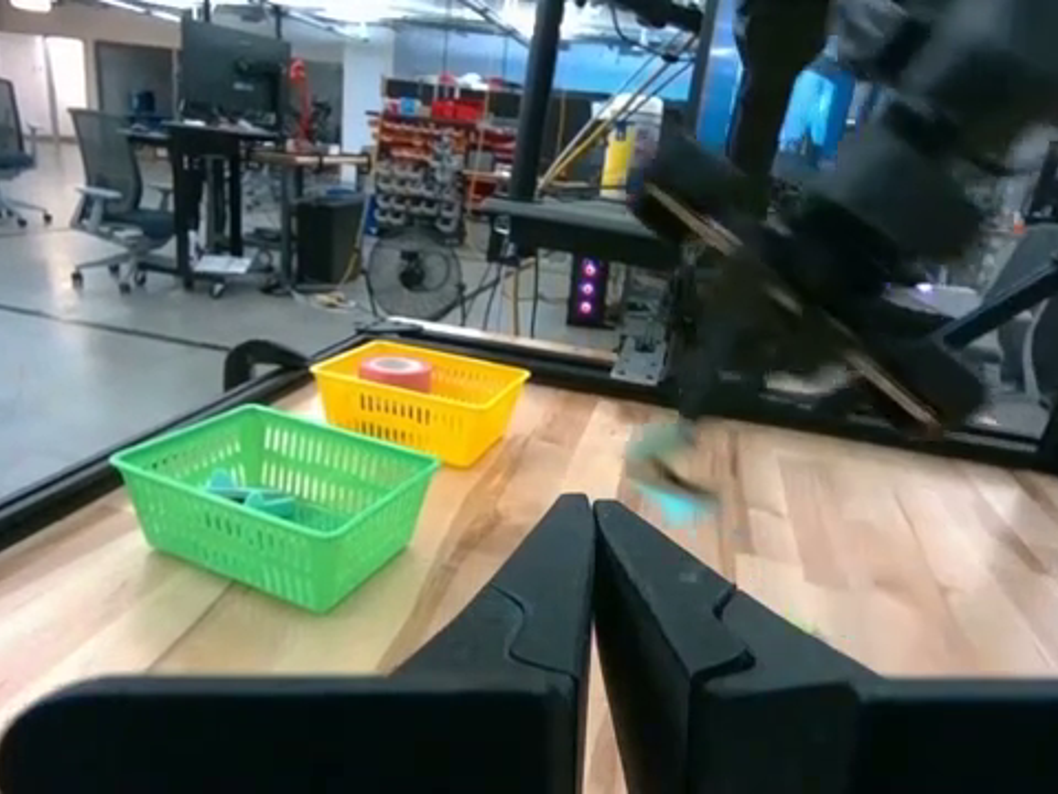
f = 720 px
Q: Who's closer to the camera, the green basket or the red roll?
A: green basket
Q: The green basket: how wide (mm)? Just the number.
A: 187
